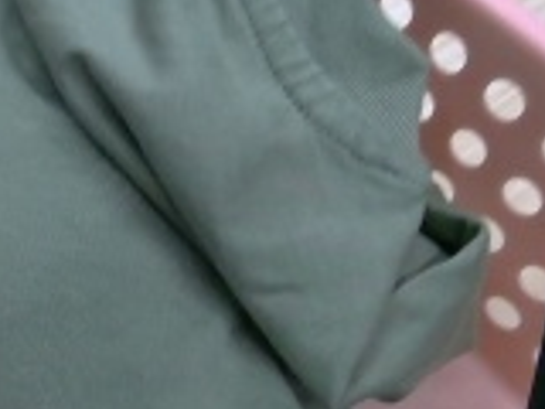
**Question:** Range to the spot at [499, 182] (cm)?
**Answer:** 17.1 centimeters

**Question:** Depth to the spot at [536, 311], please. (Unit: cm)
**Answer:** 18.1 centimeters

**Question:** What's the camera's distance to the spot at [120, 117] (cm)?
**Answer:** 14.9 centimeters

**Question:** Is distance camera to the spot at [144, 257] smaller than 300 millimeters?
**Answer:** yes

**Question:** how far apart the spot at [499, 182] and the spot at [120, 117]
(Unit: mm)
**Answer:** 82 millimeters

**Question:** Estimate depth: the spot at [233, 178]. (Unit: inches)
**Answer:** 5.6 inches

